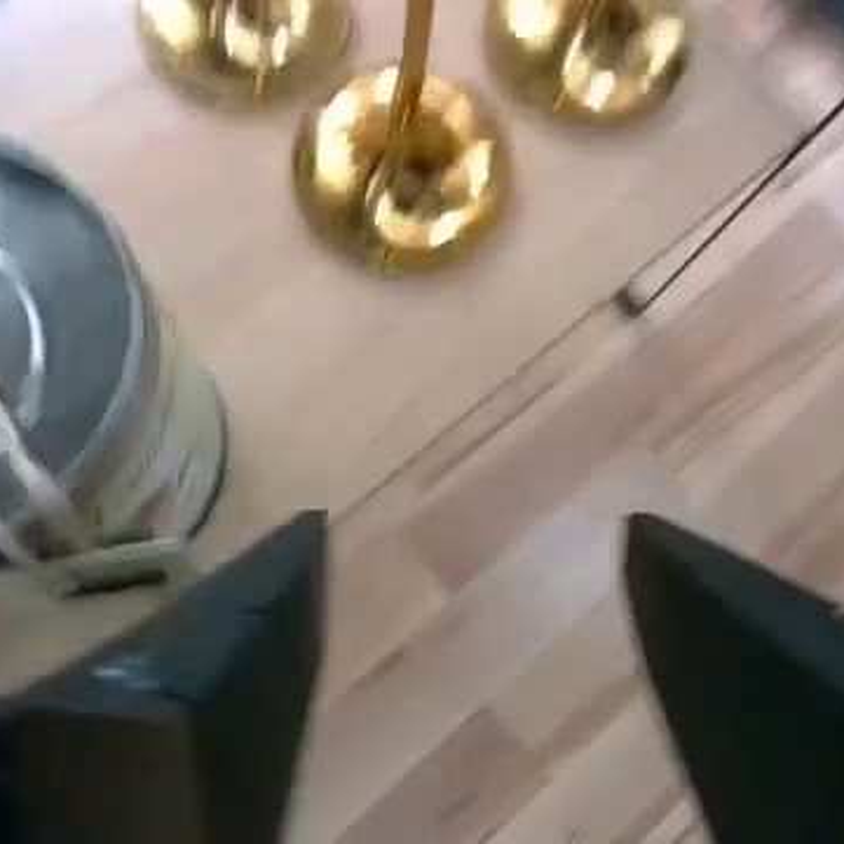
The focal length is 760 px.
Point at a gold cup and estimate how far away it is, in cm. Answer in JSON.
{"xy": [244, 50], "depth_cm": 23.0}
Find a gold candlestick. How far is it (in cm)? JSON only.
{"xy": [399, 148], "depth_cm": 22.5}
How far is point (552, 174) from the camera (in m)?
0.240
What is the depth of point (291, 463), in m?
0.217
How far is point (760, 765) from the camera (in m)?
0.072
